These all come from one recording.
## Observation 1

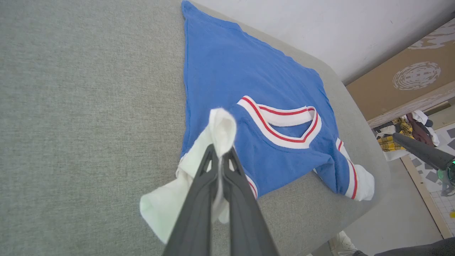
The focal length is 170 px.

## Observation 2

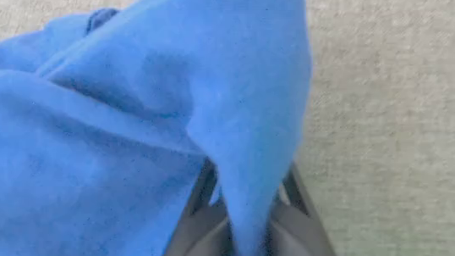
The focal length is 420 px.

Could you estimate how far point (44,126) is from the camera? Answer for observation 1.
From the lens, point (44,126) is about 5.3 in away.
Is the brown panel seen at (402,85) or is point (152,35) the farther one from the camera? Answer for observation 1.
Comparing the brown panel seen at (402,85) with point (152,35), the object at greater depth is the brown panel seen at (402,85).
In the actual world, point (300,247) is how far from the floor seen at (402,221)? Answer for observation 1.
Point (300,247) and the floor seen at (402,221) sit about 61.5 in from each other.
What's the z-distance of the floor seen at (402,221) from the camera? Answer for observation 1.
The floor seen at (402,221) lies at roughly 45.7 in from the camera.
